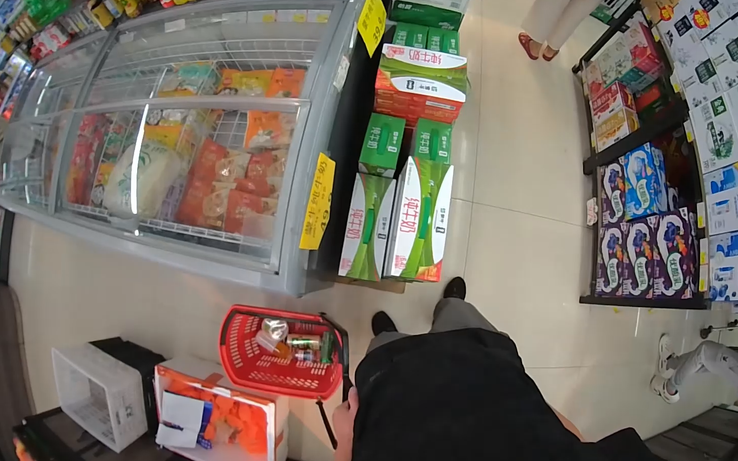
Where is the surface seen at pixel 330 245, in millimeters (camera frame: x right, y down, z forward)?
(-137, 54, 1106)

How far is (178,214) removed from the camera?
921 mm

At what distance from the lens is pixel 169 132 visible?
87.9 cm

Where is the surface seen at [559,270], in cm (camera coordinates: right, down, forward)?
(99.5, 20.7, 140.7)

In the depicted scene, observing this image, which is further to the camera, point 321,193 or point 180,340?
point 180,340

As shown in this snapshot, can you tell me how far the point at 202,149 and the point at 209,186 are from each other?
165 millimetres

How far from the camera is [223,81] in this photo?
1013 mm

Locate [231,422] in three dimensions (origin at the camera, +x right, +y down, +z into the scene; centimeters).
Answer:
(-71.1, 94.1, 123.2)

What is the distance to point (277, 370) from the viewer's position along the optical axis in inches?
44.84

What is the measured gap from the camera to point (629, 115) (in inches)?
44.07

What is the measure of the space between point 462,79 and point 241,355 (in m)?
1.290

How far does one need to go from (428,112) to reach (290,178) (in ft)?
1.705

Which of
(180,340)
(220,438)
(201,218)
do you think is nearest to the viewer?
(201,218)

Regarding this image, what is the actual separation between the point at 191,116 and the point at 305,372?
1.062 meters

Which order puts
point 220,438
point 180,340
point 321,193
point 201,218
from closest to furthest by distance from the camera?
point 321,193
point 201,218
point 220,438
point 180,340

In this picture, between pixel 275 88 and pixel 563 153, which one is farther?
pixel 563 153

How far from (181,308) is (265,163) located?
3.369ft

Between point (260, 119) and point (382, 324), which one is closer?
point (260, 119)

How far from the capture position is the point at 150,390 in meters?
1.119

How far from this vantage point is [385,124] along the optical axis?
965 millimetres

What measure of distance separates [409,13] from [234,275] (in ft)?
3.328

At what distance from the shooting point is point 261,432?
1.164 m

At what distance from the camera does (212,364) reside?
1.352 meters
